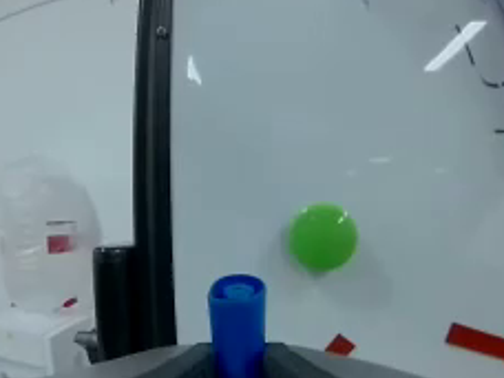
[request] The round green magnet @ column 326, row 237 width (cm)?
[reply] 3.0 centimetres.
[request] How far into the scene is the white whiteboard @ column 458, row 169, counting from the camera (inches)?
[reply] 5.6 inches.
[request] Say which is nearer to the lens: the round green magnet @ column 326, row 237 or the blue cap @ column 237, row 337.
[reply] The blue cap.
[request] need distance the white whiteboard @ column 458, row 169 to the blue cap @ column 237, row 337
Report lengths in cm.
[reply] 12.5 centimetres.
